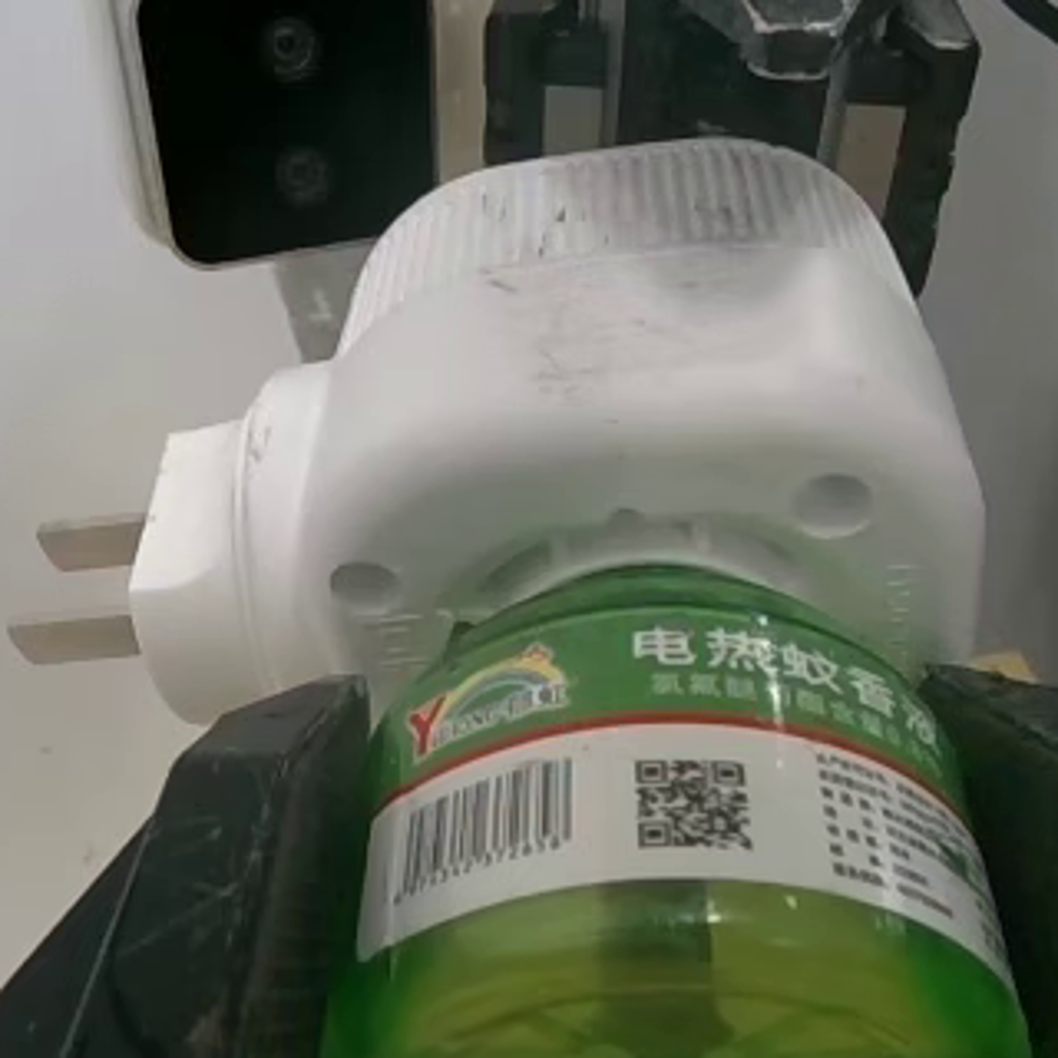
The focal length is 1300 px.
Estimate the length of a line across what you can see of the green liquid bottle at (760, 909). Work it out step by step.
Actual size ≈ 3.6 cm
Endpoints: (362, 909), (993, 909)
Size in the image = 993 − 362 = 631 px
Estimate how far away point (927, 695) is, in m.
0.090
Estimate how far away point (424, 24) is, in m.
0.167
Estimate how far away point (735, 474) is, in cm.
9.3
